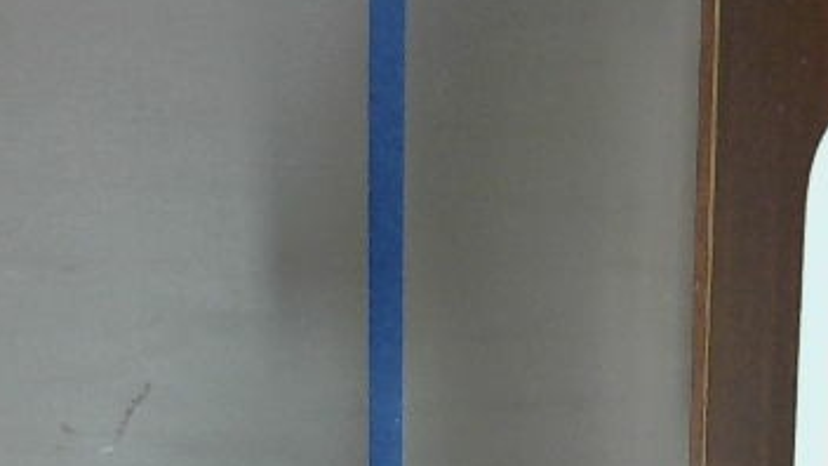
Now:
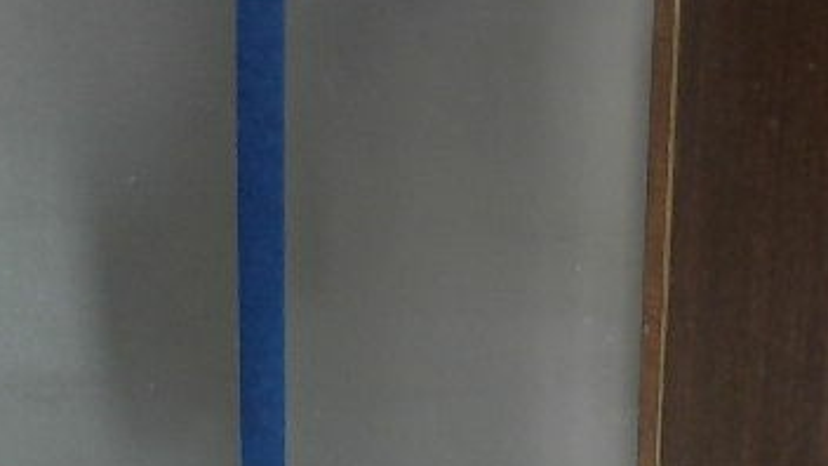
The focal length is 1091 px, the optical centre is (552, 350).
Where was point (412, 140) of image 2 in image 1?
[504, 131]
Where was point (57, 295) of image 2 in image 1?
[234, 250]
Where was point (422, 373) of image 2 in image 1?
[511, 318]
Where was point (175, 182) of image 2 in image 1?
[322, 164]
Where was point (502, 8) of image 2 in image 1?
[576, 25]
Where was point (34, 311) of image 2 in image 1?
[217, 262]
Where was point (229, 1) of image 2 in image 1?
[364, 25]
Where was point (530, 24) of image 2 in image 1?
[599, 38]
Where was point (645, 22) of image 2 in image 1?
[695, 34]
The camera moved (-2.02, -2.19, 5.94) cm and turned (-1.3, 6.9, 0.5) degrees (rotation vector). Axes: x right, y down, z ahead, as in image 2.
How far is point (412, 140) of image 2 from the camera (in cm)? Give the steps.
Match in image 1: (504, 131)
Lens distortion: small
Corrected for the turn = (504, 131) rotated by (1.3, -6.9, -0.5) degrees = (368, 103)
Shift in x = 368 - 412 = -44 px
Pixels from centre = 368 - 552 = -184 px
Depth = (focal length * move right - pixels from centre * move ahead) / shift = (1091 * (-2.02) - (-184) * 5.94) / (-44) = (-2203.82 - (-1092.96)) / (-44) = -1110.86 / (-44) = 25.2 cm
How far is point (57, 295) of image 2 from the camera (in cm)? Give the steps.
Match in image 1: (234, 250)
Lens distortion: small
Corrected for the turn = (234, 250) rotated by (1.3, -6.9, -0.5) degrees = (84, 223)
Shift in y = 223 - 295 = -72 px
Pixels from centre = 223 - 350 = -127 px
Depth = (focal length * move down - pixels from centre * move ahead) / shift = (1091 * (-2.19) - (-127) * 5.94) / (-72) = (-2389.29 - (-754.38)) / (-72) = -1634.91 / (-72) = 22.7 cm
